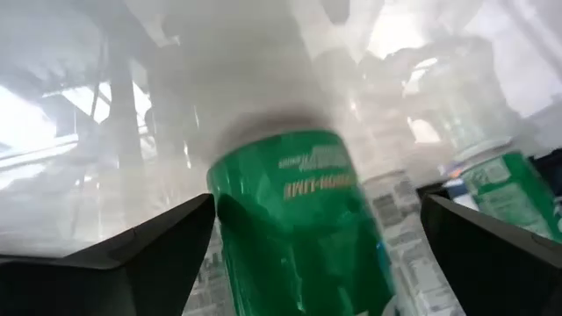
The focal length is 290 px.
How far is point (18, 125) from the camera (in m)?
0.074
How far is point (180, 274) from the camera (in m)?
0.083
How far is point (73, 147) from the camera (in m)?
0.089
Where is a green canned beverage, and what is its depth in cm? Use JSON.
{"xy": [301, 240], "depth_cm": 9.1}
